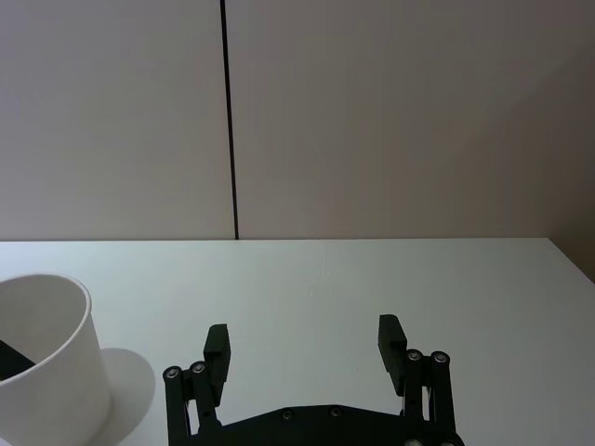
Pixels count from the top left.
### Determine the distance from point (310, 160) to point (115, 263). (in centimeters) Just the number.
27.7

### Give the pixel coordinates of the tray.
Not found

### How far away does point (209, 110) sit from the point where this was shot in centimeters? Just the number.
39.4

